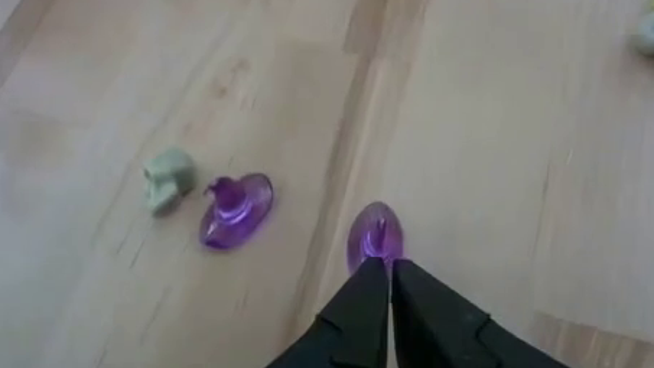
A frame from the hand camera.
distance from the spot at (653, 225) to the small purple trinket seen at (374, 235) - 78 mm.
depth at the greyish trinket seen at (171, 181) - 125 mm.
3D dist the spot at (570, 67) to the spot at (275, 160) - 97 mm.
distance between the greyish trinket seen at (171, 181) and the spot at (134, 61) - 49 mm.
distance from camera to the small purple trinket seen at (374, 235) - 125 mm.
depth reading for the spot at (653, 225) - 124 mm.
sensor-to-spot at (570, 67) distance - 145 mm.
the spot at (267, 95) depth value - 143 mm.
